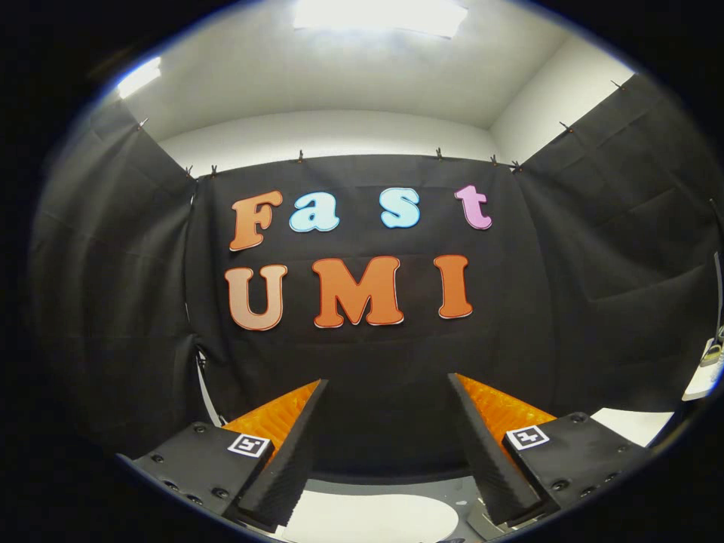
**Need depth of point (555, 154) from the camera.**
99.2 centimetres.

**What is the depth value of point (512, 183)?**
128.4 centimetres.

**depth of point (221, 132)**
204.1 centimetres.

**How far does point (544, 256) lie from the point of view of this shot?**
111.8 centimetres.

**Identify whichever of point (245, 394) and point (412, 157) lies farther from the camera.**
Point (412, 157).

**Give me the depth of point (533, 232).**
117.3 centimetres.

